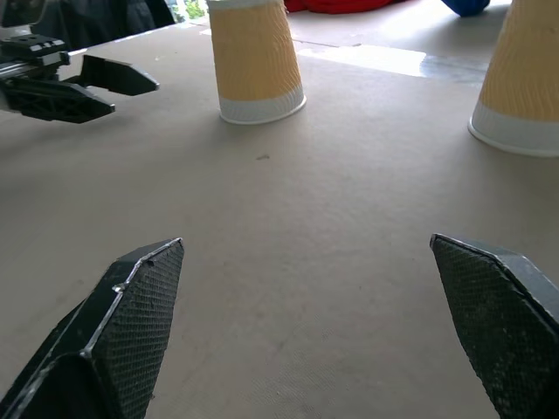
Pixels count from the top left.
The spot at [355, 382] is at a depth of 11.9 cm.
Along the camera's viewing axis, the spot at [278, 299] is 15.0 cm out.
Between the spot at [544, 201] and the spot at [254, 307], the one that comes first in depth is the spot at [254, 307].
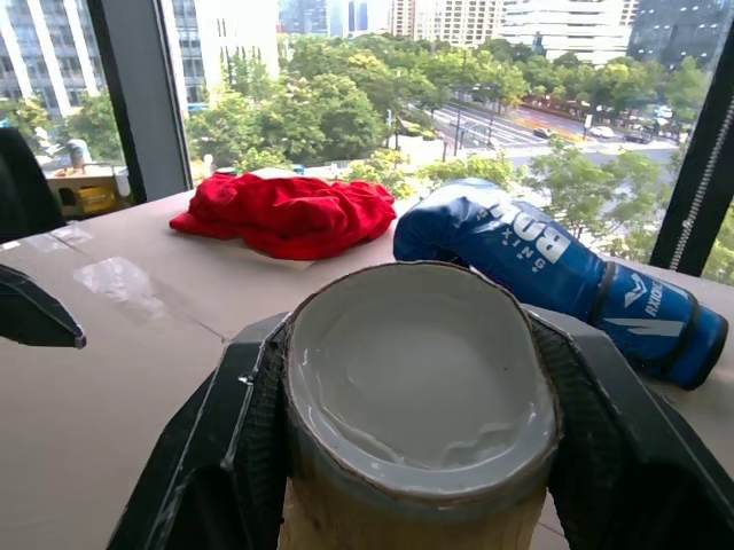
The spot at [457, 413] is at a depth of 7.1 cm.
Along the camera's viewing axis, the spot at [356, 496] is 6.3 cm out.
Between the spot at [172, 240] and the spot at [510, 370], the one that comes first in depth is the spot at [510, 370].
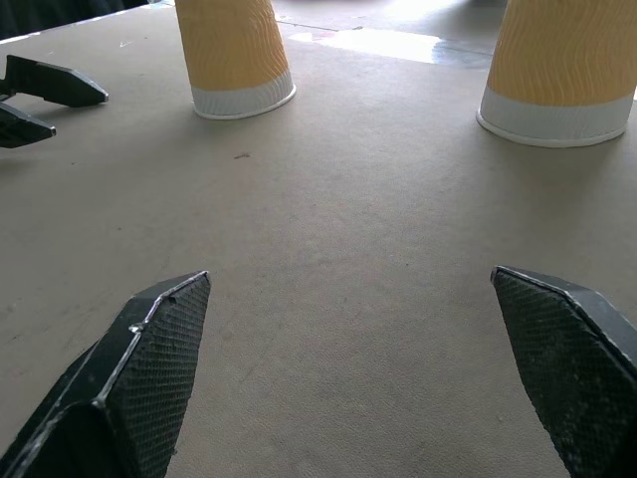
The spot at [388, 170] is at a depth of 20.6 cm.
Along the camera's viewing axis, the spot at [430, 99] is 26.6 cm out.
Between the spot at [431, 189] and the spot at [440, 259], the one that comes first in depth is the spot at [440, 259].
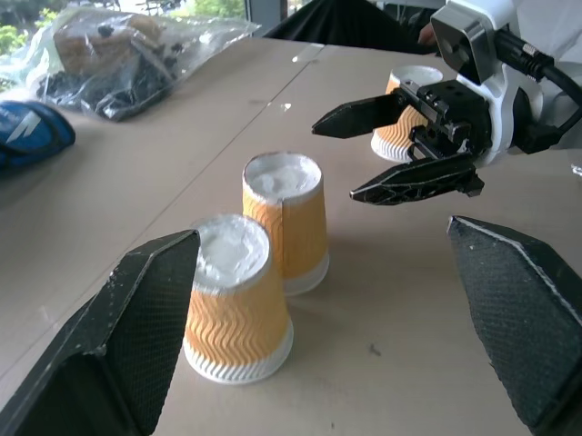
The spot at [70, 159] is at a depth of 41.9 cm.
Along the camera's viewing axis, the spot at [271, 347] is 22.0 cm out.
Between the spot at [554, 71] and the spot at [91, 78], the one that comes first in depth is the spot at [554, 71].
